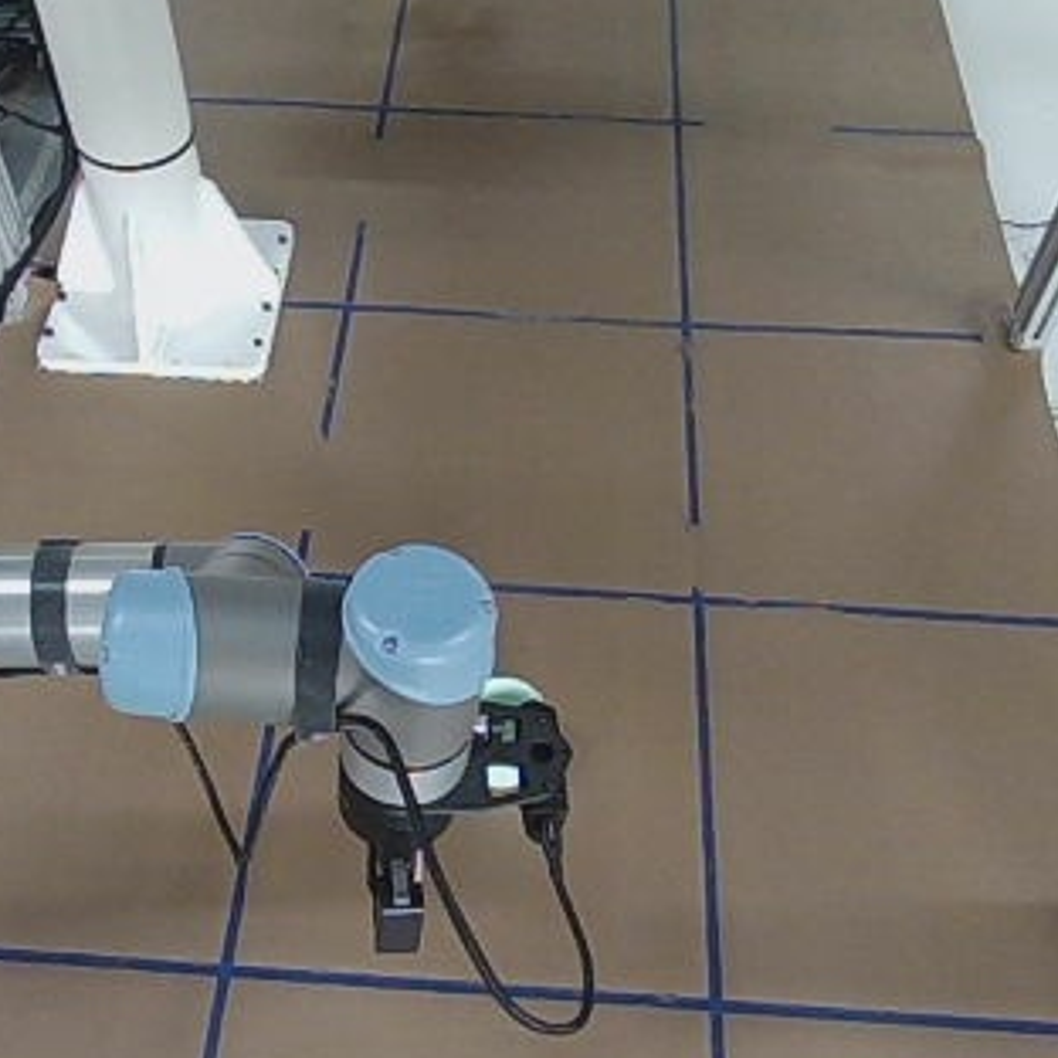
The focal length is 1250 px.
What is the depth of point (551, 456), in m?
1.348
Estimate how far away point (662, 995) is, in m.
1.010
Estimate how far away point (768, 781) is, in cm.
112.2
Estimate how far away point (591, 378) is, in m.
1.414
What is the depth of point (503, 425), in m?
1.374
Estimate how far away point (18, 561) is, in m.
0.732
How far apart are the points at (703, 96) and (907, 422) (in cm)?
63.9
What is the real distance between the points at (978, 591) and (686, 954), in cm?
49.6
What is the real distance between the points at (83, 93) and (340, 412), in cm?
40.3
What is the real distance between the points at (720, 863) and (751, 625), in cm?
25.6
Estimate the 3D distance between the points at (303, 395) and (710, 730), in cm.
59.1
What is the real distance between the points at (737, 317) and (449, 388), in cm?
35.8
